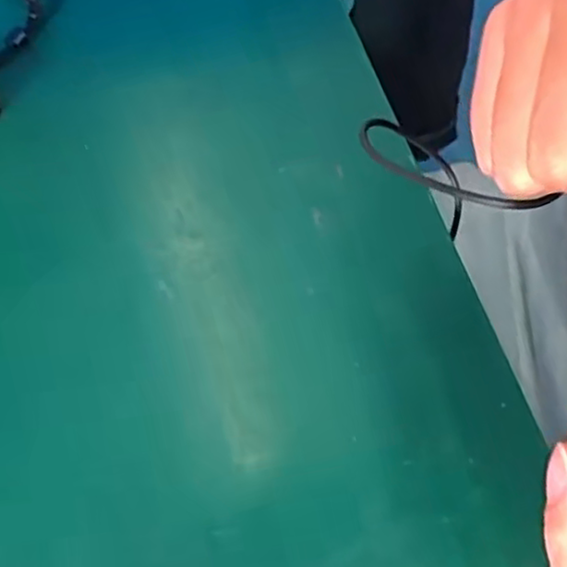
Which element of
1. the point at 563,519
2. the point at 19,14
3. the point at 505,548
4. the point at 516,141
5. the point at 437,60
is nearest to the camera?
the point at 563,519

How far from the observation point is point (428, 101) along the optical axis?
905 mm

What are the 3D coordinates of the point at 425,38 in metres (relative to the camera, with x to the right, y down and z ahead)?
(0.164, -0.283, 0.791)

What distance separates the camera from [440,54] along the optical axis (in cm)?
84.4

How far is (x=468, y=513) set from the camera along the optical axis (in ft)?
0.819

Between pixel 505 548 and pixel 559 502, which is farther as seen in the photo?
pixel 505 548

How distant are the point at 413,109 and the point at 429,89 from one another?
0.032 meters

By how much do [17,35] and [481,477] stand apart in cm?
29.1

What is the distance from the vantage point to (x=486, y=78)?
0.180m

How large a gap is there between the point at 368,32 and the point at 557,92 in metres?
0.626

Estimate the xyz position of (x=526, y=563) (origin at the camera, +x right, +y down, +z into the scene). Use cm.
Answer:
(8.5, 9.7, 24.1)

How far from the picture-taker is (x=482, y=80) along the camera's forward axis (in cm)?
18.3

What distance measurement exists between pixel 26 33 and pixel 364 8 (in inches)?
17.36

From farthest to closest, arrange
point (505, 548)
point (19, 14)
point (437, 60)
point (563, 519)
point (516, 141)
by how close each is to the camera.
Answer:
point (437, 60) > point (19, 14) > point (505, 548) > point (516, 141) > point (563, 519)

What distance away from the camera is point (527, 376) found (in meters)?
0.405

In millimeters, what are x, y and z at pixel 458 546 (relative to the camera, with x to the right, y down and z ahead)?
(62, 93, 246)

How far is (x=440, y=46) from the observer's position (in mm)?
828

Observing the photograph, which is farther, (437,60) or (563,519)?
(437,60)

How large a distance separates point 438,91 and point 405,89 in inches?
2.43

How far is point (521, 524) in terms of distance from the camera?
0.807 ft

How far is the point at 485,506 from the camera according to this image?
0.250 m

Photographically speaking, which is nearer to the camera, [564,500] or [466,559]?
[564,500]

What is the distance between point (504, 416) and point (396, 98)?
0.664 m
